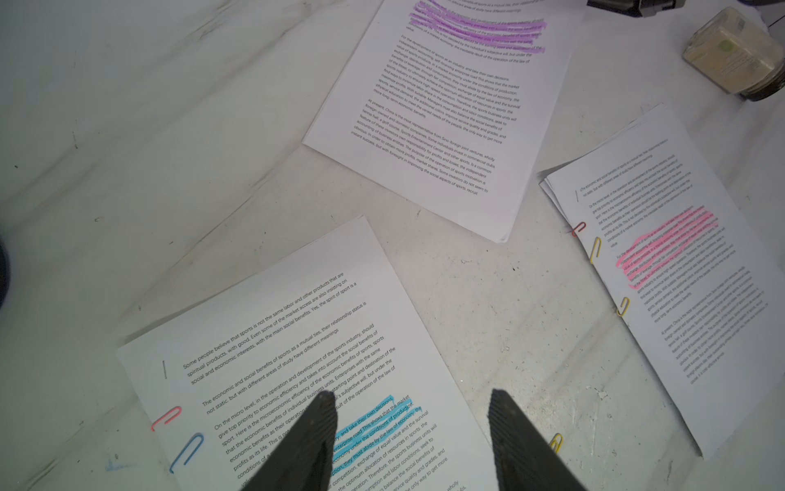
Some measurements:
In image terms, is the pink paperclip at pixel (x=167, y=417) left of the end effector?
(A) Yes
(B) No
(A)
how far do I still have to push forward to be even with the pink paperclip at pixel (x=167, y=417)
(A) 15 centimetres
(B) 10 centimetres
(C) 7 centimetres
(C)
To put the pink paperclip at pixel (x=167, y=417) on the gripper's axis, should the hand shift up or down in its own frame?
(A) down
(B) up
(A)
